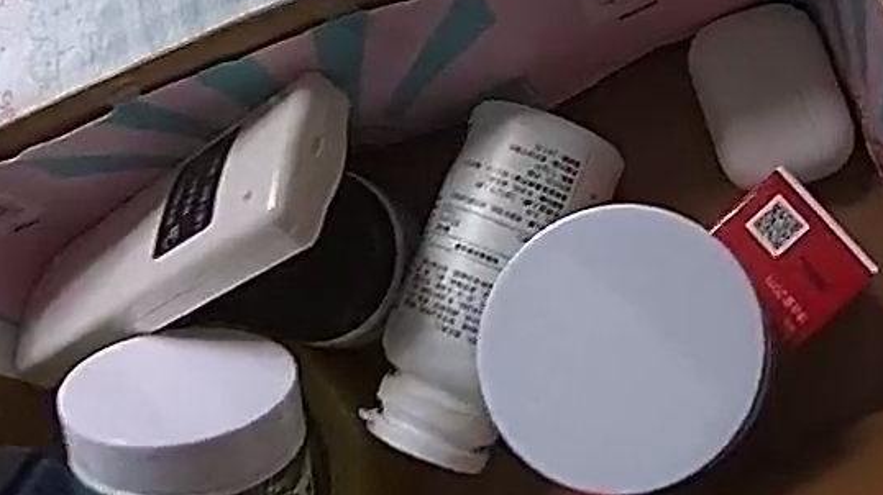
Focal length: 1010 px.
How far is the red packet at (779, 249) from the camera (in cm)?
28.1
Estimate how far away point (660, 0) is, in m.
0.30
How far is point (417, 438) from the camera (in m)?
0.28
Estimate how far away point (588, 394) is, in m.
0.23
